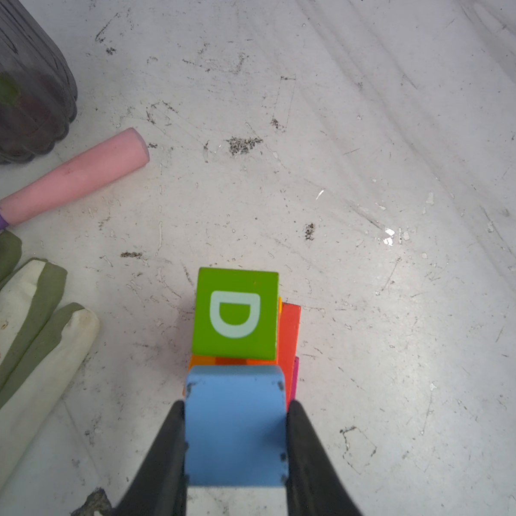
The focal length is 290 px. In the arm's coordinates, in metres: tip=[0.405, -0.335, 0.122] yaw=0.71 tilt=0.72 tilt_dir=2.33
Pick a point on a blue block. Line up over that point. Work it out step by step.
Blue block: pixel (235, 396)
Spot straight below the gripper: (236, 422)
Error right in the image ≈ 0.000 m
Error up in the image ≈ 0.008 m
Image right, in the arm's axes = (cos(yaw), sin(yaw)) = (cos(0.71), sin(0.71)) = (0.758, 0.652)
Image up, in the arm's axes = (-sin(yaw), cos(yaw)) = (-0.652, 0.758)
Move = error right × image right + error up × image up = 0.000 × (0.758, 0.652) + 0.008 × (-0.652, 0.758) = (-0.005, 0.006) m
Goal = tip + move = (0.405, -0.335) + (-0.005, 0.006) = (0.400, -0.329) m
Length of the move = √((-0.005)² + 0.006²) = 0.008 m
Lined up already (within 0.02 m)? 0.008 < 0.02, so yes
